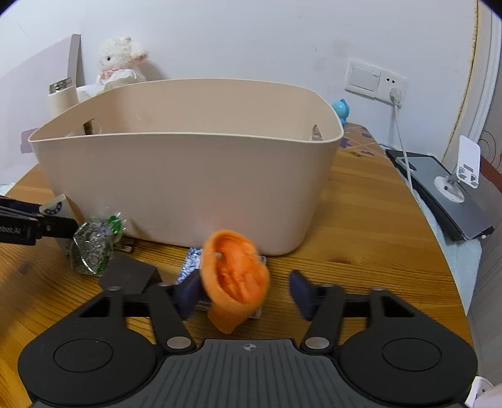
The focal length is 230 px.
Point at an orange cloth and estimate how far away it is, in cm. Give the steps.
Position in the image: (236, 279)
Edges: (226, 230), (243, 321)
Size in pixels = sqrt((243 - 226)^2 + (321 - 230)^2) = 93 px
True size: about 6.1 cm
Depth = focal length * true size / size in pixels = 230 * 6.1 / 93 = 15.1 cm
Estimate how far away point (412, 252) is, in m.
0.23
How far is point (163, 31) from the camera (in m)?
0.43
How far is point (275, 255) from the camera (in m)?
0.22
